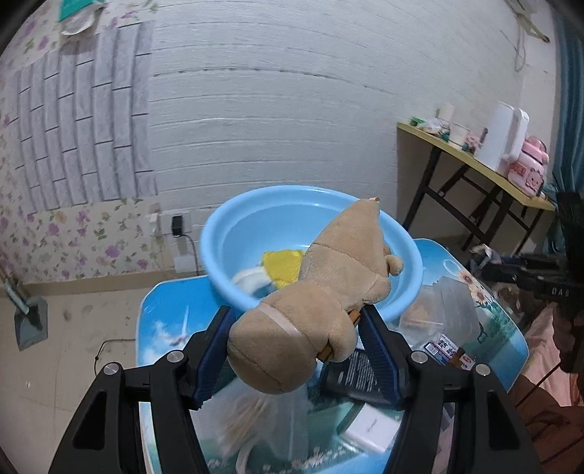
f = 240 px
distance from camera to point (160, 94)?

Approximately 20.3 inches

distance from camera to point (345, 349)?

Approximately 3.8 inches

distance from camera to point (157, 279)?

Approximately 35.3 inches

